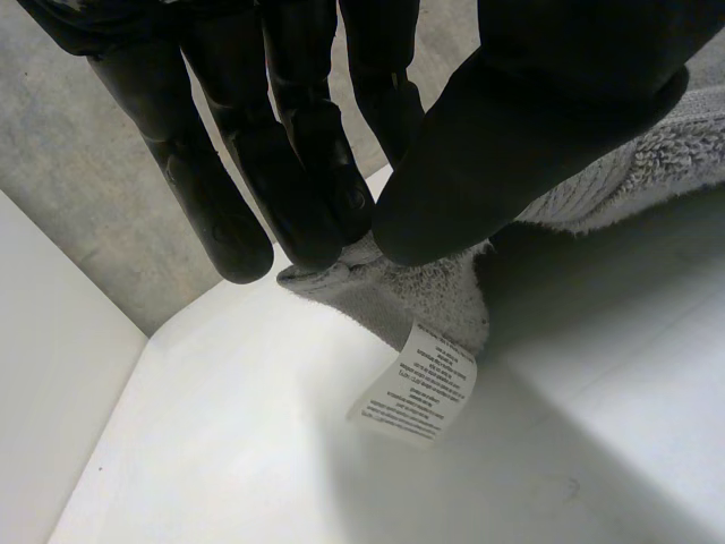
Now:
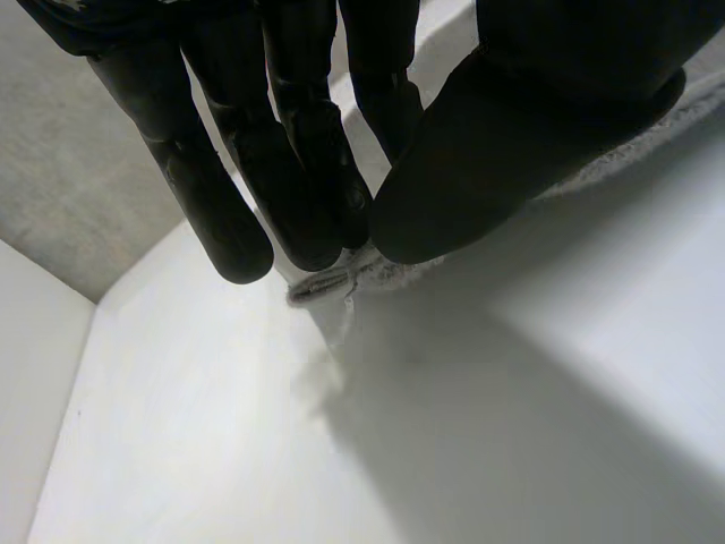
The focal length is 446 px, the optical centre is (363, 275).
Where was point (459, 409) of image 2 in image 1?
out of view
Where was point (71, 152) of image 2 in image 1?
[153, 176]
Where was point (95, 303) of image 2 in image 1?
[148, 336]
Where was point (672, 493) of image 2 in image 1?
out of view
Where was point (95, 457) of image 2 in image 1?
[103, 541]
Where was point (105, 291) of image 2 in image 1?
[161, 325]
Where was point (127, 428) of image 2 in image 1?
[148, 511]
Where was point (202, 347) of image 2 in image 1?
[257, 416]
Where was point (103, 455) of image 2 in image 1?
[113, 541]
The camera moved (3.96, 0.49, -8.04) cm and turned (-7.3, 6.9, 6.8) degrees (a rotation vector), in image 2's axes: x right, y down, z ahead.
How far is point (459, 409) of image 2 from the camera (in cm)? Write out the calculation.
In image 1: out of view, so can't triangulate
Depth ~ 17.7 cm
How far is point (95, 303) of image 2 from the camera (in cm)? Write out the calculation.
In image 1: (148, 336)
Lens distortion: small
With the camera's turn undone = (148, 336) rotated by (7.3, -6.9, -6.8) degrees = (87, 311)
Shift in x = 87 - 95 = -8 px, too small to triangulate
Depth ~ 69.6 cm
